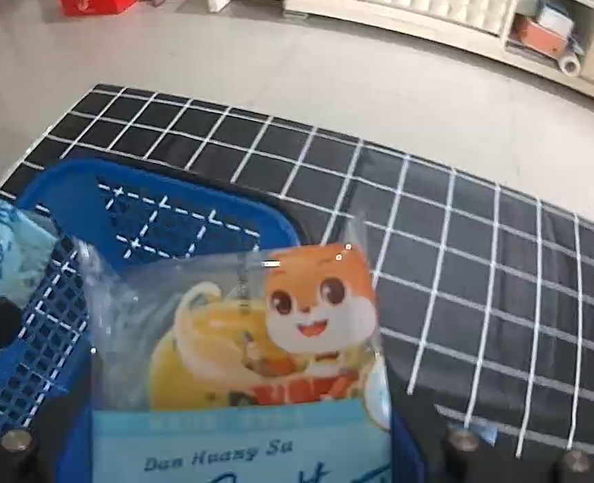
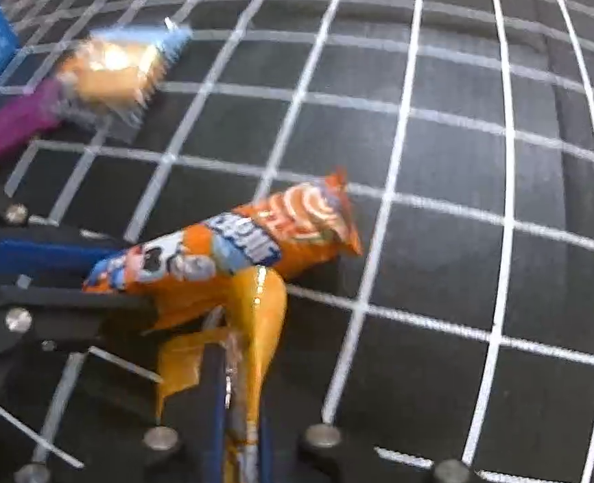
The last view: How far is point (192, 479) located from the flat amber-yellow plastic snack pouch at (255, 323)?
3.7 cm

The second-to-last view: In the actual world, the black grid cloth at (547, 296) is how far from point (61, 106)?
137.0 cm

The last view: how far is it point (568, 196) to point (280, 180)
12.5 cm

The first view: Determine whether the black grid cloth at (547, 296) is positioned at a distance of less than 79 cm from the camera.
yes

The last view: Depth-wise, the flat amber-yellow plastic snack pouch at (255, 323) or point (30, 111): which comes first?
the flat amber-yellow plastic snack pouch at (255, 323)

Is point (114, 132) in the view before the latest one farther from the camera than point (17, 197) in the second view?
yes

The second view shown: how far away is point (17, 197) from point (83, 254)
11.4 cm

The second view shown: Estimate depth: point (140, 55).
19.6 cm

